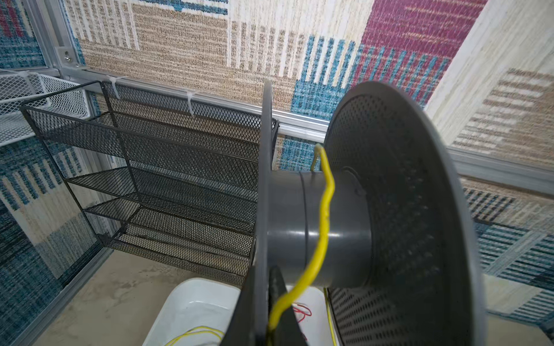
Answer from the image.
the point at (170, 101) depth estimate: 336 mm
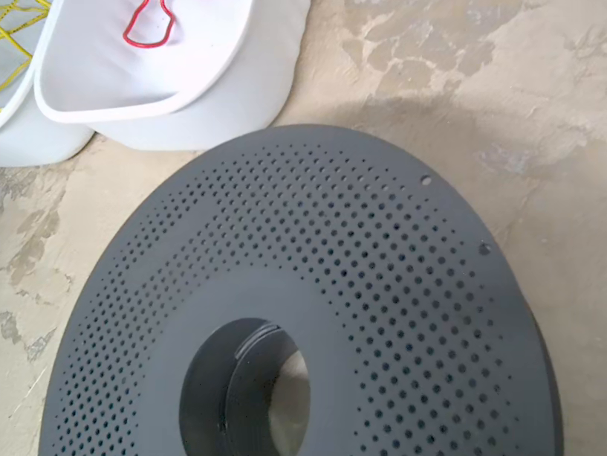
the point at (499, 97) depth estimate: 234 mm
